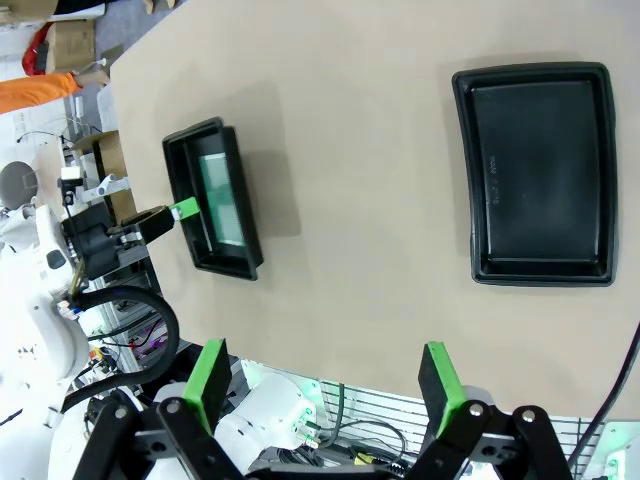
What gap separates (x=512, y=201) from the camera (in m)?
0.295

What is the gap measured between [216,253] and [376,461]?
583mm

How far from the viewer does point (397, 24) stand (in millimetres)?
292

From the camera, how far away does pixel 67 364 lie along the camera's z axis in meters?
0.363

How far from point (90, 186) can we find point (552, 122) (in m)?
2.256

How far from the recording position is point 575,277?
25.9cm

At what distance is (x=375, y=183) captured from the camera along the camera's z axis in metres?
0.368

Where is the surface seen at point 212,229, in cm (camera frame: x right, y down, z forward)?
(-15.1, -2.8, 49.0)

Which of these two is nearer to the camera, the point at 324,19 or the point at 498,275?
the point at 498,275

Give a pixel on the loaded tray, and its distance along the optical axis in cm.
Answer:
(178, 191), 45.6 cm

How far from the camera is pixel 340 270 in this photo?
1.416 feet

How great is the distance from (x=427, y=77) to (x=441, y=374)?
11.24 inches

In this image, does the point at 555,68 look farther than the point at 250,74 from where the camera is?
No

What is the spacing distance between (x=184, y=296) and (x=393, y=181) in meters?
0.473

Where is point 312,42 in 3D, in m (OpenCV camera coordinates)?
(-0.008, -0.224, 0.345)

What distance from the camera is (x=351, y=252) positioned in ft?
1.361

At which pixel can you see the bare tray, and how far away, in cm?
(535, 170), 27.5 cm

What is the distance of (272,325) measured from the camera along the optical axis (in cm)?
53.7
